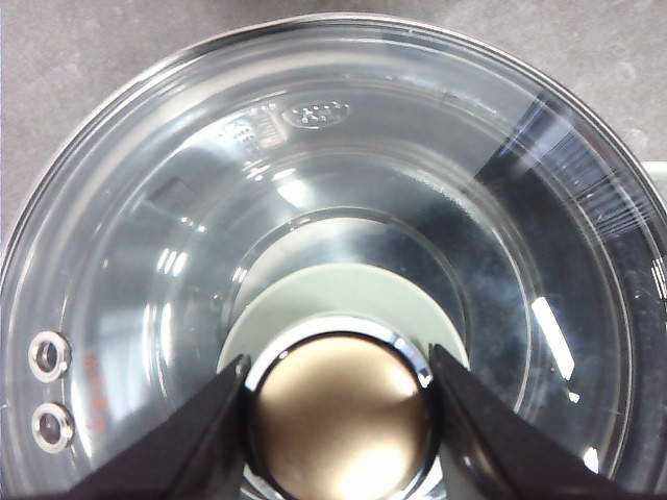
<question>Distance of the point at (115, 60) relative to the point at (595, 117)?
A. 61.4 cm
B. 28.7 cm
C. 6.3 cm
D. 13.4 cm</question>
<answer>B</answer>
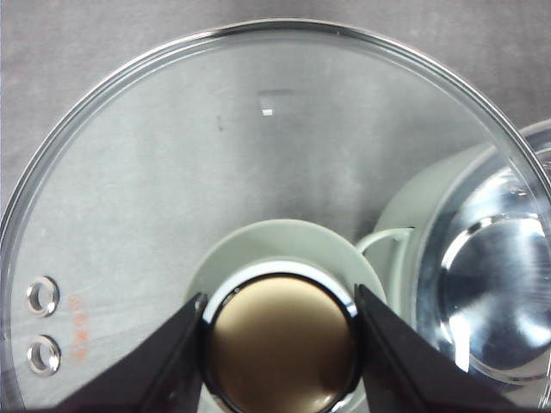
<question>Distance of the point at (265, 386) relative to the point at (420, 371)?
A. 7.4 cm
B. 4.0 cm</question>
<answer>B</answer>
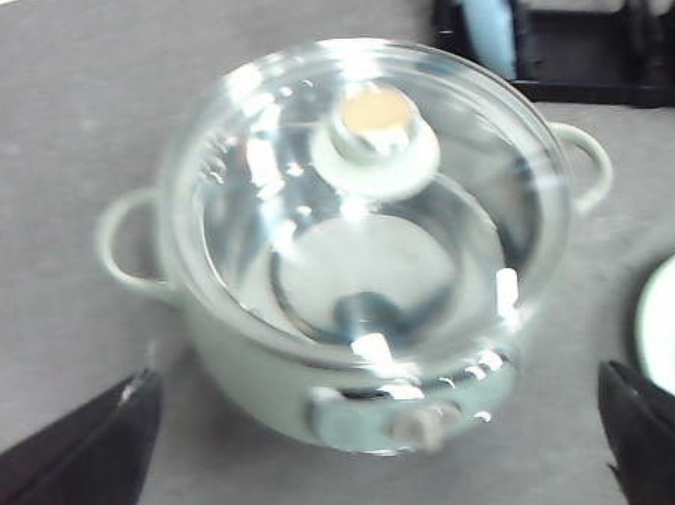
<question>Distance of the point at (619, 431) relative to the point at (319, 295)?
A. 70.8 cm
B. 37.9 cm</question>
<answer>B</answer>
